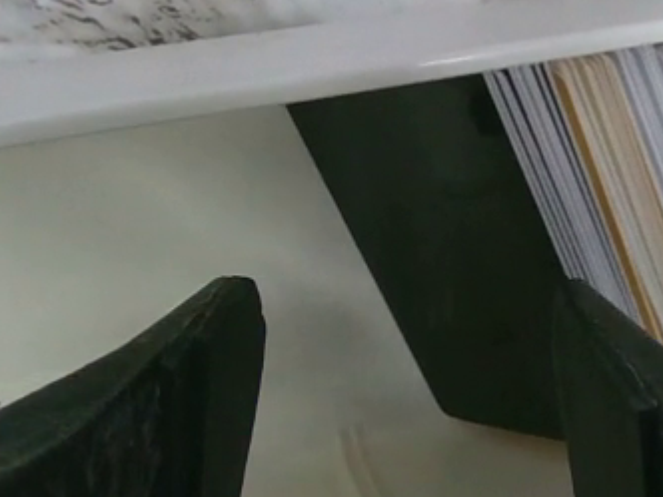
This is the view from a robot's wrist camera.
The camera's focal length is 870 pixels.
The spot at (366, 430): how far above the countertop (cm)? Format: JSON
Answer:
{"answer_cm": 0.0}
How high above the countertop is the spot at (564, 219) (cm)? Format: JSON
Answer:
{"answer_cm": 5.3}
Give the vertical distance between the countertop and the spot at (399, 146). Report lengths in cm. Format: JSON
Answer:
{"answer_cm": 2.9}
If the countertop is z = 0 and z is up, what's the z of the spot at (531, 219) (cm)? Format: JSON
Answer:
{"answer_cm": 5.0}
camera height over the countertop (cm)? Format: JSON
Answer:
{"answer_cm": 17.9}
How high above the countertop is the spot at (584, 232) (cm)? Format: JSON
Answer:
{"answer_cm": 5.3}
